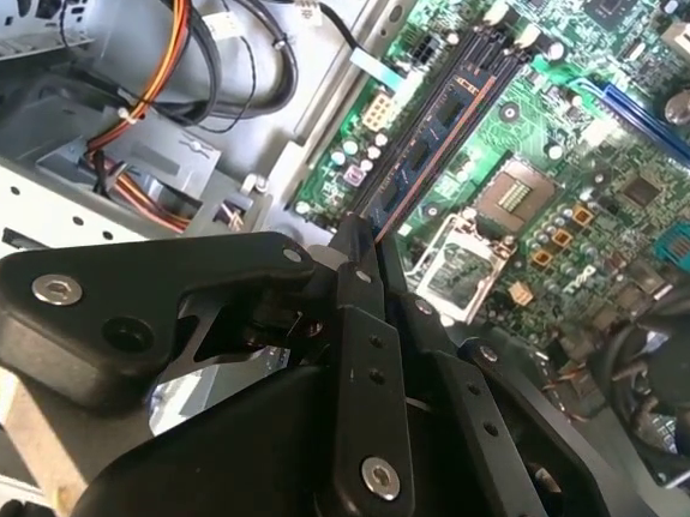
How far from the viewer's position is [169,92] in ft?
0.932

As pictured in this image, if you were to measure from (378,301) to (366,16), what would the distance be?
0.696ft

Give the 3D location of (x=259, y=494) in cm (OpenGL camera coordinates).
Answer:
(-1.1, -3.1, -6.1)

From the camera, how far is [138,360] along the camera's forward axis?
0.215 feet

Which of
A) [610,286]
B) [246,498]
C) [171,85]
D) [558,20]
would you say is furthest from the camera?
[610,286]

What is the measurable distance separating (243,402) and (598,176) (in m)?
0.291

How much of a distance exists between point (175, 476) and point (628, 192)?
0.321 m

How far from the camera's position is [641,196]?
29.9cm

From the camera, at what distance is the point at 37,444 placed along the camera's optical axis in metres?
0.063

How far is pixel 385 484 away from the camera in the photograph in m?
0.062

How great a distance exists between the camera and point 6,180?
0.489 ft

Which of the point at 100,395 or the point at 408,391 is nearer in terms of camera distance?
the point at 100,395

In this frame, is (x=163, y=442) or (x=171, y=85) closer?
(x=163, y=442)

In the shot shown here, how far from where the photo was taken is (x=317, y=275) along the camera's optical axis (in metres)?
0.117

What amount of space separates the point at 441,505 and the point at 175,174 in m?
0.228

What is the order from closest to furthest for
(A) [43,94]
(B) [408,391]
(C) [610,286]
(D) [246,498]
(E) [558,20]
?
(D) [246,498] < (B) [408,391] < (A) [43,94] < (E) [558,20] < (C) [610,286]

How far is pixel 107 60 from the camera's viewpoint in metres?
0.278

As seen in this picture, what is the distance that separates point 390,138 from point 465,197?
6.5 centimetres

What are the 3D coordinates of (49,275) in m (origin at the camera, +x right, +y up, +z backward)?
(-0.044, -0.003, -0.071)

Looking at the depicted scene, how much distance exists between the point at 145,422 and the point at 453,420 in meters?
0.049

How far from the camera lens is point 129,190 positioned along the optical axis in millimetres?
284

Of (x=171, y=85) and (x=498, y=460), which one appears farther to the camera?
(x=171, y=85)

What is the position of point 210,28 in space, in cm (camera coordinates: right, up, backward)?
(-7.5, 12.9, -26.6)
